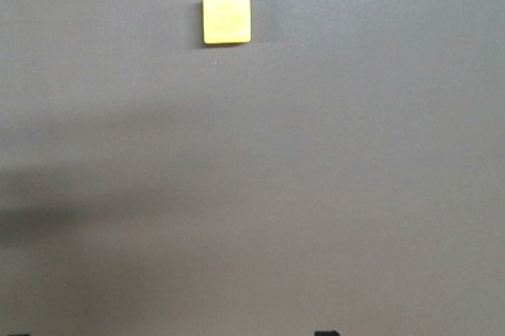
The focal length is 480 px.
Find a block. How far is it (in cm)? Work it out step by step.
Position in the image: (226, 17)
Edges: (202, 20), (251, 19)
Apparent size = sqrt((251 - 202)**2 + (20 - 19)**2) = 49 px
Actual size ~ 5.4 cm
Depth = focal length * actual size / apparent size = 480 * 5.4 / 49 = 52.9 cm
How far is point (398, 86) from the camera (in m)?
0.57
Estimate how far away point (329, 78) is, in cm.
57.3
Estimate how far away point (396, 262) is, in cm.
63.5
